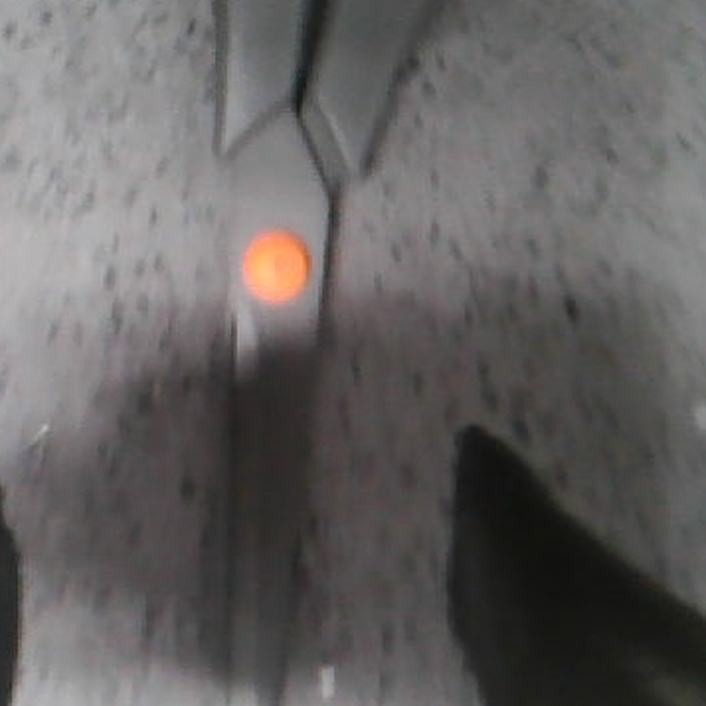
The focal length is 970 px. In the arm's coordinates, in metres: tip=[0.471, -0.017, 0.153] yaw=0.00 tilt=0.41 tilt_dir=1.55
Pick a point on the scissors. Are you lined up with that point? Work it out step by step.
Scissors: at (317, 26)
Spot straight below the gripper: (242, 495)
Error right in the picture ≈ 0.013 m
Error up in the picture ≈ 0.072 m
Picture right, in the arm's axes = (cos(yaw), sin(yaw)) = (cos(0.00), sin(0.00)) = (1.000, 0.000)
Picture up, in the arm's axes = (-sin(yaw), cos(yaw)) = (0.000, 1.000)
Move = error right × picture right + error up × picture up = 0.013 × (1.000, 0.000) + 0.072 × (0.000, 1.000) = (0.013, 0.072) m
Goal = tip + move = (0.471, -0.017) + (0.013, 0.072) = (0.484, 0.055) m
Distance to move = √(0.013² + 0.072²) = 0.073 m
Lined up (within 0.02 m)? 0.073 ≥ 0.02, so no
